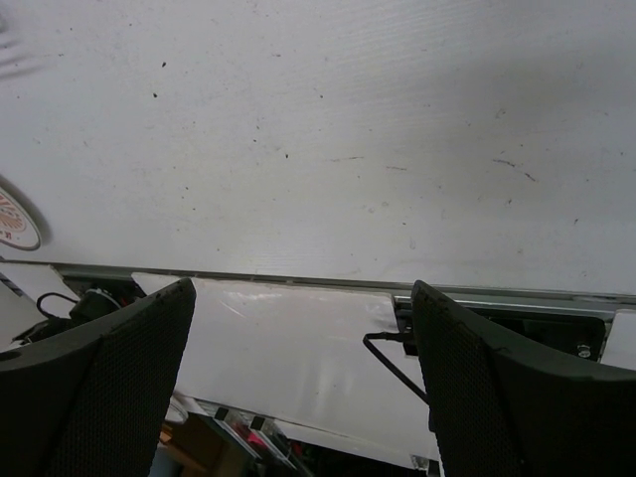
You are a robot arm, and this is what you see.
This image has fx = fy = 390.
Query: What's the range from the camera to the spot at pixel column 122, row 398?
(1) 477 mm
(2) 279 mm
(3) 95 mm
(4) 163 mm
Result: (3) 95 mm
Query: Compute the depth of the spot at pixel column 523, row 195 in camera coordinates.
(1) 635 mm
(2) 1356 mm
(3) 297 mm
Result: (3) 297 mm
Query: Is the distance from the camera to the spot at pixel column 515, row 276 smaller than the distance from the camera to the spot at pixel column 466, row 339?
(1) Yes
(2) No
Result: (2) No
